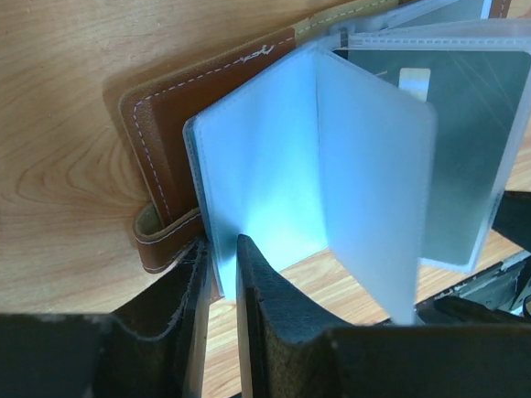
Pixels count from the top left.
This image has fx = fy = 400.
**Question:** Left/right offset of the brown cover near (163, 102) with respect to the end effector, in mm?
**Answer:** 16 mm to the left

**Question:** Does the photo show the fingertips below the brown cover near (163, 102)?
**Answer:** yes

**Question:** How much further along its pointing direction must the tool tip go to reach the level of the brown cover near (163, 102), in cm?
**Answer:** 1.1 cm

